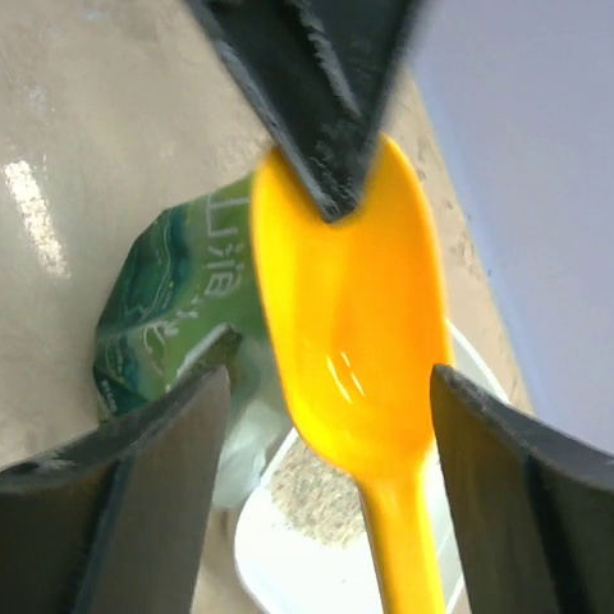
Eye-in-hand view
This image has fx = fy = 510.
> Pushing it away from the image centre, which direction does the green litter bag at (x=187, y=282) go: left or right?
left
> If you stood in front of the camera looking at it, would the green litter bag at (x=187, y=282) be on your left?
no
